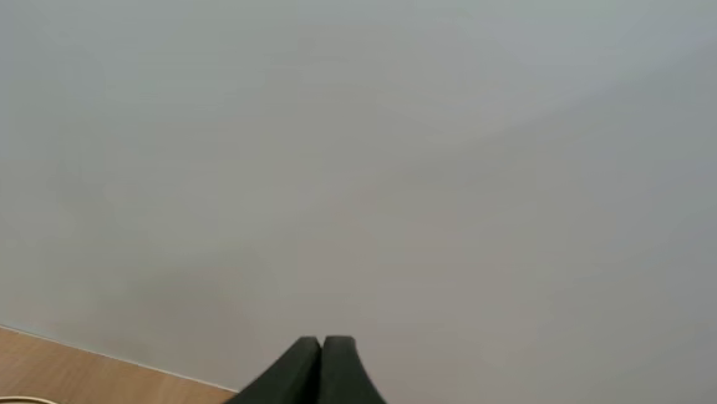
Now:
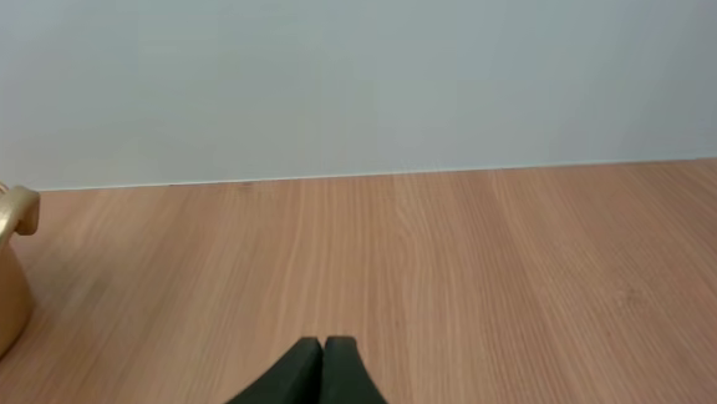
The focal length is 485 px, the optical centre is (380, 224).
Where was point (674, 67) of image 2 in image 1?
out of view
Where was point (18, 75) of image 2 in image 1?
[133, 294]
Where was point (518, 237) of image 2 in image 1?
out of view
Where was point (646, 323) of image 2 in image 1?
out of view
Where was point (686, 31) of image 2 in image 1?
out of view
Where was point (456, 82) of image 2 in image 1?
[494, 403]
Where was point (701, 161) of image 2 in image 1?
out of view
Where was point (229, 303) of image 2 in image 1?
out of view
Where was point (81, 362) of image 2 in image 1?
out of view
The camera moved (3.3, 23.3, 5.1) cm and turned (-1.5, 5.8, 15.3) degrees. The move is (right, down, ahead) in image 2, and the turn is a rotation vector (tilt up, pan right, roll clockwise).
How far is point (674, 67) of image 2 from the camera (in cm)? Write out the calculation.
In image 1: out of view, so can't triangulate
Depth by eye ≈ 38.5 cm
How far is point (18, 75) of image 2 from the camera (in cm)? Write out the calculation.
In image 1: (133, 294)
Lens distortion: small
With the camera's turn undone = (133, 294) rotated by (1.5, -5.8, -15.3) degrees = (97, 357)
Disparity in y = 357 - 75 = 282 px
Pixels from centre = 357 - 224 = 133 px
Depth = (focal length · move down - pixels from centre · move ahead) / disparity = (485 · 23.3 - 133 · 5.1) / 282 = (11300.5 - 678.3) / 282 = 10622.2 / 282 = 37.7 cm
